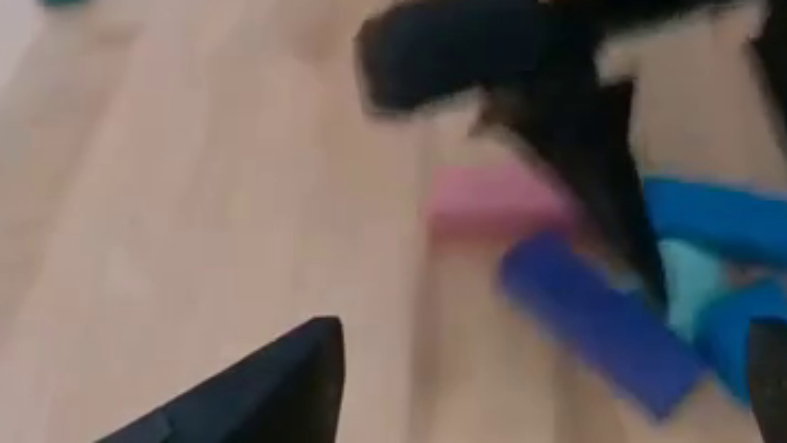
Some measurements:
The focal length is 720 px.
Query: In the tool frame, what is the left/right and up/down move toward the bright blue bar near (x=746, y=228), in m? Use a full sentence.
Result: It's 0.091 m to the right and 0.033 m down in the gripper's frame.
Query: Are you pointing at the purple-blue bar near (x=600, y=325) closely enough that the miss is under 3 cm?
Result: No
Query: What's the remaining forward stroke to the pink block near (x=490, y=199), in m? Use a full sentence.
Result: The gripper's remaining advance to be level with the pink block near (x=490, y=199) is 0.168 m.
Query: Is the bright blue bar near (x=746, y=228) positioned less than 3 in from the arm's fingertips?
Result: No
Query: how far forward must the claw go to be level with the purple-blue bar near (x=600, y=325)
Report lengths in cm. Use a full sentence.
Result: Looking down the gripper's axis, the fingertips are behind the purple-blue bar near (x=600, y=325) by 12.0 cm.
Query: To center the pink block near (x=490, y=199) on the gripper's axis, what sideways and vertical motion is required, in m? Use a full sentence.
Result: It's 0.004 m to the left and 0.026 m down in the gripper's frame.
